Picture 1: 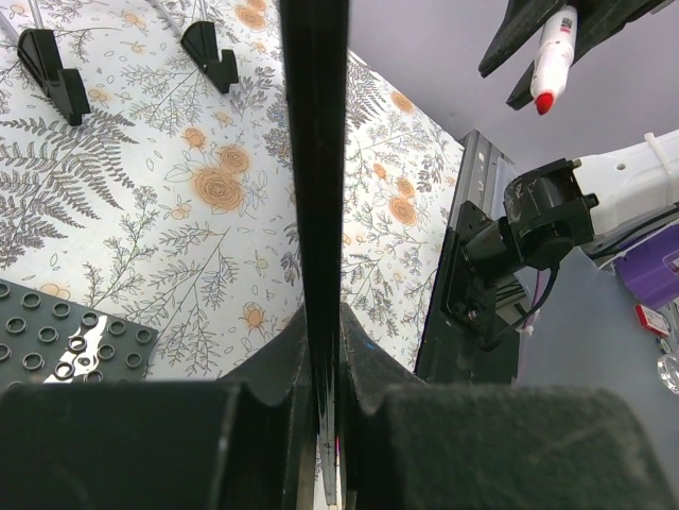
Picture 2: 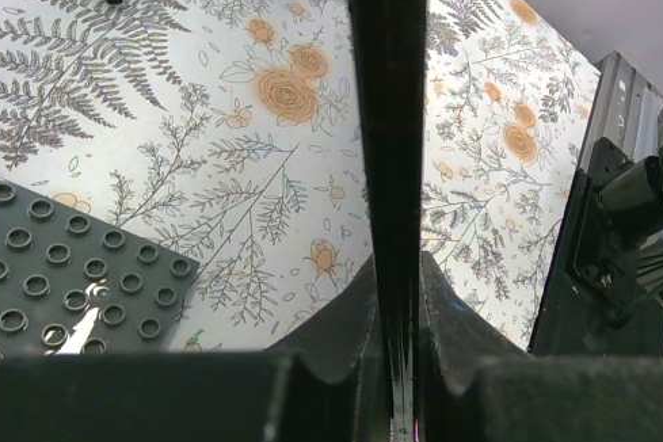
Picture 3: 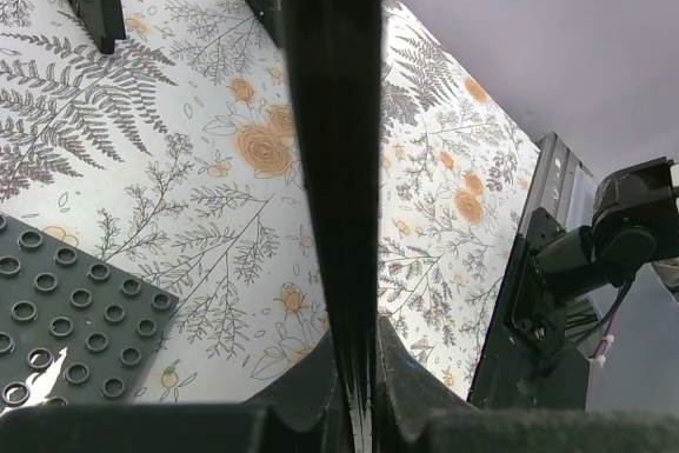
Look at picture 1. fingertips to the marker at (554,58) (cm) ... 10.1
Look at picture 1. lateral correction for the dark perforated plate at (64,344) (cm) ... left 15.3
